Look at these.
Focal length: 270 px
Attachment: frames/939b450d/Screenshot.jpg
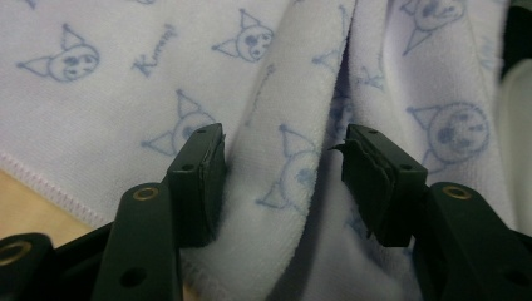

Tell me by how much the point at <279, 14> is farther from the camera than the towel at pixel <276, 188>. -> By about 2.2 inches.
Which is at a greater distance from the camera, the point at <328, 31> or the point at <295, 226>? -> The point at <328, 31>, it's more distant.
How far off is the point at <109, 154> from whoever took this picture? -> The point at <109, 154> sits about 4.0 inches away.
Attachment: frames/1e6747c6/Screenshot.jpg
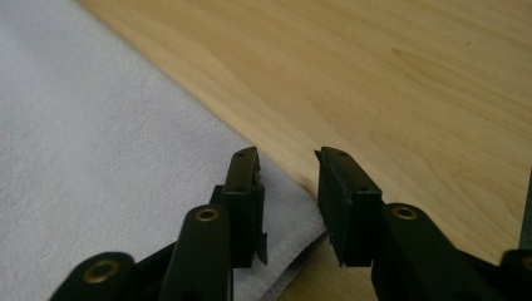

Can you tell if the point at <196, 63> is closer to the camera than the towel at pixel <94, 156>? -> no
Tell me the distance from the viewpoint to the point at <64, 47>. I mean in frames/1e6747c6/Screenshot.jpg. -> It's roughly 4.9 inches from the lens.
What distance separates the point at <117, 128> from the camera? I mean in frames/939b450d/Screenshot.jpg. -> I'd say 4.1 inches.
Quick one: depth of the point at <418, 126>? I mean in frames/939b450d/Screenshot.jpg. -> The camera is 4.7 inches from the point at <418, 126>.
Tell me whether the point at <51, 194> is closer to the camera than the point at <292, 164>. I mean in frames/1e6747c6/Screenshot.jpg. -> yes
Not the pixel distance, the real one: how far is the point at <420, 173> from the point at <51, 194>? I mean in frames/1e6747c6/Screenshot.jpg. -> I get 5.8 inches.
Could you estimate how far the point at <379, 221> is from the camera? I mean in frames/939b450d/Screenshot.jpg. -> Looks like 3.0 inches.
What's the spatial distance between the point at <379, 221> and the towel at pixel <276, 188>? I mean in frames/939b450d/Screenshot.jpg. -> approx 1.3 inches
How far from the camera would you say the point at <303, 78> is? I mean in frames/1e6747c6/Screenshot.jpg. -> It's roughly 5.6 inches from the lens.
